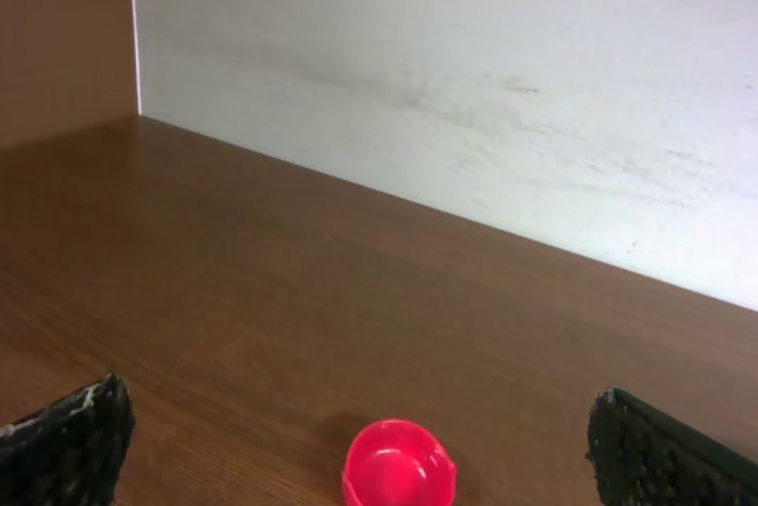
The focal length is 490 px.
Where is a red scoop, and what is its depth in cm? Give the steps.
Position in the image: (400, 465)
Edge pixels: (345, 463), (454, 463)
Size in pixels = 454 - 345 = 109 px
Physical size: about 5.9 cm
Depth = focal length * physical size / size in pixels = 490 * 5.9 / 109 = 26.5 cm
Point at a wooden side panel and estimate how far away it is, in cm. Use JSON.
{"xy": [8, 55], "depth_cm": 53.3}
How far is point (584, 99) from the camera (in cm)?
53.7
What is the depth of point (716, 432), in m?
0.37
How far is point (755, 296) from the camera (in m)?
0.56
